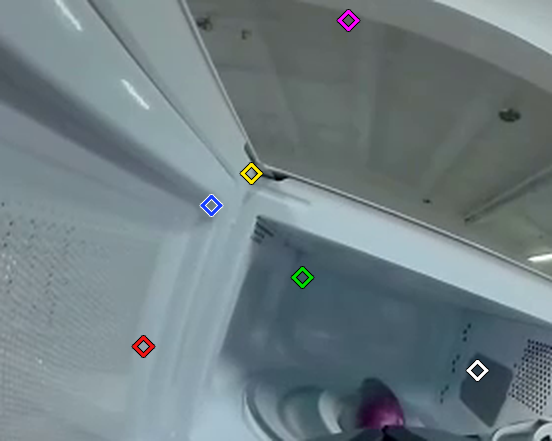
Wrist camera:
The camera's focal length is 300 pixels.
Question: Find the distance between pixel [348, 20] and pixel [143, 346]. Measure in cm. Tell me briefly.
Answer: distance from pixel [348, 20] to pixel [143, 346] is roughly 316.9 centimetres

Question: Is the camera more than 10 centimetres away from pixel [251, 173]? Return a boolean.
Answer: true

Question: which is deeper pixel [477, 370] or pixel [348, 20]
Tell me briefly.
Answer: Between pixel [477, 370] and pixel [348, 20], the more distant from the lens is pixel [348, 20].

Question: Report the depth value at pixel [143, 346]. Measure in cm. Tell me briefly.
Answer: Along the camera's viewing axis, pixel [143, 346] is 15.6 centimetres out.

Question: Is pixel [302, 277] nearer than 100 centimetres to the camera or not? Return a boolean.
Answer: true

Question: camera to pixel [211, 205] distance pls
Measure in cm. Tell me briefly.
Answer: The distance from the camera to pixel [211, 205] is 16.3 centimetres.

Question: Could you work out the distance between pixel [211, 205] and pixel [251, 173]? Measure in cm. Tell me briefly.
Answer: The vector from pixel [211, 205] to pixel [251, 173] has a length of 4.7 centimetres.

